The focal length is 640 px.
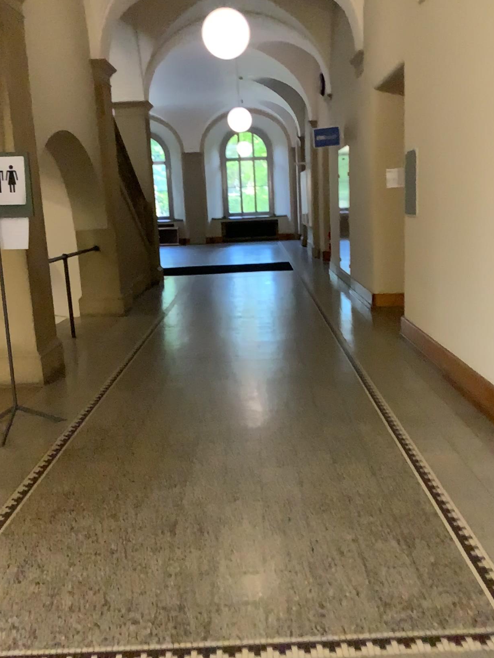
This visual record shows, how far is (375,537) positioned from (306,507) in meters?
0.41

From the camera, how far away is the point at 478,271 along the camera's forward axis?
165 inches

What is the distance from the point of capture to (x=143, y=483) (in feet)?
11.3

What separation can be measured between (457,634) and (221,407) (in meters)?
2.62

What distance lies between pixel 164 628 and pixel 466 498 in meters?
1.58

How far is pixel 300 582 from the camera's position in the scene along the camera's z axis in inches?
97.6

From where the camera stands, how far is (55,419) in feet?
14.6

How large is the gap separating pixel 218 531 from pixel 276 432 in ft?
4.10

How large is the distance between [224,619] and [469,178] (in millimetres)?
3271

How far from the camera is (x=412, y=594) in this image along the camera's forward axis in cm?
237

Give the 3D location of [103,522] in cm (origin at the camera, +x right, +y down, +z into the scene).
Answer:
(-67, 90, 303)

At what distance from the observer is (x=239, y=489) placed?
331 centimetres

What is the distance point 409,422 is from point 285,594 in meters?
1.95

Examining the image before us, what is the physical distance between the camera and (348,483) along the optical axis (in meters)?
3.32

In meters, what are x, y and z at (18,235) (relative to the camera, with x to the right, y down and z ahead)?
(-1.51, -0.62, 4.27)

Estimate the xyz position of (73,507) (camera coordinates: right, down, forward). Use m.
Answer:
(-0.85, 0.87, 3.20)

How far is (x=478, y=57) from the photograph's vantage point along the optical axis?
4.01 meters

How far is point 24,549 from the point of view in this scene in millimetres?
2828
